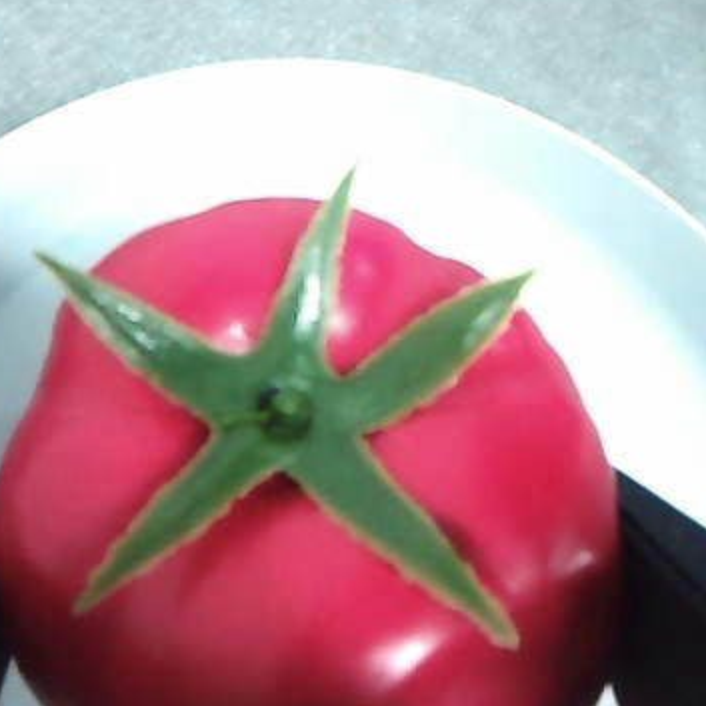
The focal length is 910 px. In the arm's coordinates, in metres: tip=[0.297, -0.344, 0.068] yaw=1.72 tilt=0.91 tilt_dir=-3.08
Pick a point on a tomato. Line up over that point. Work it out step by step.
Tomato: at (303, 549)
Where the gripper would land: (314, 479)
Offset right in the image ≈ -0.004 m
Offset up in the image ≈ -0.016 m
Image right, in the arm's axes = (cos(yaw), sin(yaw)) = (cos(1.72), sin(1.72)) = (-0.149, 0.989)
Image up, in the arm's axes = (-sin(yaw), cos(yaw)) = (-0.989, -0.149)
Move = offset right × image right + offset up × image up = -0.004 × (-0.149, 0.989) + (-0.016) × (-0.989, -0.149) = (0.016, -0.002) m
Target = tip + move = (0.297, -0.344) + (0.016, -0.002) = (0.313, -0.346) m
Distance to move = √(0.016² + (-0.002)²) = 0.016 m
Lined up to begin with (within 0.02 m)? 0.016 < 0.02, so yes
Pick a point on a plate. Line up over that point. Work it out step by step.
Plate: at (693, 323)
Where the gripper would land: (314, 479)
Offset right in the image ≈ 0.080 m
Offset up in the image ≈ 0.045 m
Image right, in the arm's axes = (cos(yaw), sin(yaw)) = (cos(1.72), sin(1.72)) = (-0.149, 0.989)
Image up, in the arm's axes = (-sin(yaw), cos(yaw)) = (-0.989, -0.149)
Move = offset right × image right + offset up × image up = 0.080 × (-0.149, 0.989) + 0.045 × (-0.989, -0.149) = (-0.056, 0.072) m
Target = tip + move = (0.297, -0.344) + (-0.056, 0.072) = (0.241, -0.272) m
Distance to move = √((-0.056)² + 0.072²) = 0.091 m
Lined up to begin with (within 0.02 m)? 0.091 ≥ 0.02, so no
